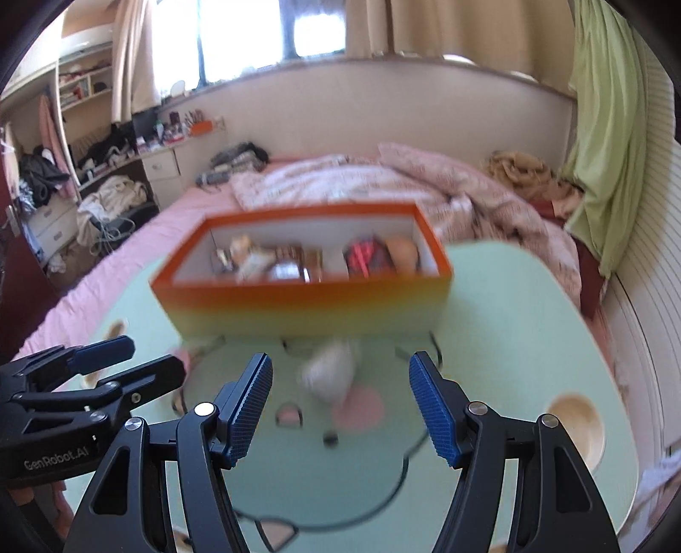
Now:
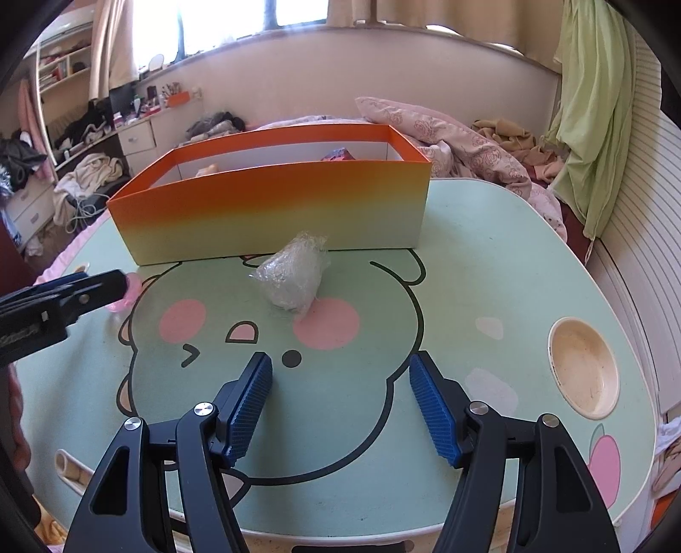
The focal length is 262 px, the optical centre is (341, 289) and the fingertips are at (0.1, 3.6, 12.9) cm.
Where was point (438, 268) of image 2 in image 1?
[454, 354]
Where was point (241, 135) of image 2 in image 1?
[273, 207]
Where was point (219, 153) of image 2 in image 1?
[252, 223]
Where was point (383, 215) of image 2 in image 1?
[409, 315]
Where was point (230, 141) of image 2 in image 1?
[262, 214]
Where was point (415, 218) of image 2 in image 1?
[436, 311]
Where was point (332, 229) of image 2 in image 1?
[364, 326]
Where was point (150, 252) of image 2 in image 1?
[194, 329]
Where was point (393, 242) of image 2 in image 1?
[416, 328]
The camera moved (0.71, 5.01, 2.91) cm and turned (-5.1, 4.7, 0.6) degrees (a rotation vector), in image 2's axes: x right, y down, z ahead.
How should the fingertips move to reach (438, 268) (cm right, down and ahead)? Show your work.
Same point in image 1: (454, 354)
Lens distortion: too large to triangulate
Depth by eye ≈ 17.6 cm
Right of the camera ≈ 6.9 cm
Down from the camera ≈ -1.5 cm
Offset = (right, down, depth) - fingertips = (6.9, -1.5, 17.6) - (0.1, 3.6, 12.9) = (6.8, -5.1, 4.7) cm
Between the fingers? no
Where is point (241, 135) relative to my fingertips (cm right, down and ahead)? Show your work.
Same point in image 1: (273, 207)
Lens distortion: too large to triangulate
Depth by eye ≈ 22.4 cm
Right of the camera ≈ -10.4 cm
Down from the camera ≈ -15.9 cm
Offset = (right, down, depth) - fingertips = (-10.4, -15.9, 22.4) - (0.1, 3.6, 12.9) = (-10.5, -19.5, 9.5) cm
Between the fingers? no
